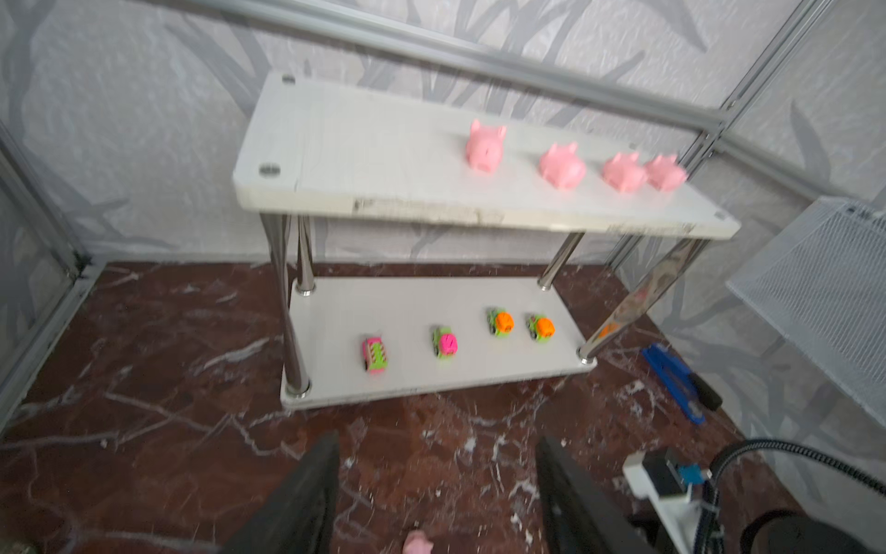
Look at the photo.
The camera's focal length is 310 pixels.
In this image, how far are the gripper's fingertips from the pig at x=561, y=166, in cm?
roughly 26.7 cm
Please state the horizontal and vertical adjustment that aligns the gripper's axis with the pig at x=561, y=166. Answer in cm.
right: 11.5 cm, up: 4.3 cm
